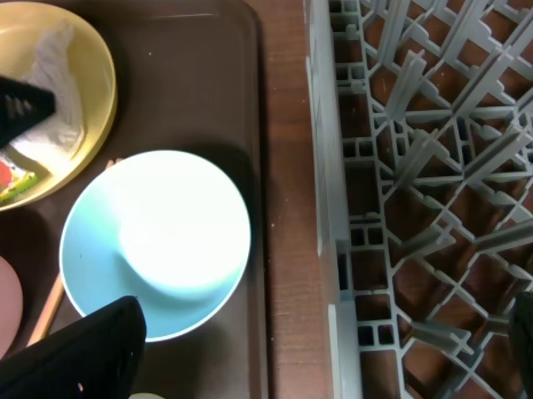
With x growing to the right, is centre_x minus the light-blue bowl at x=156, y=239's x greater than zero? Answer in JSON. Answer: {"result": "yes"}
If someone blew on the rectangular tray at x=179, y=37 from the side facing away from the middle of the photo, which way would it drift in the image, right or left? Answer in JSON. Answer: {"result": "right"}
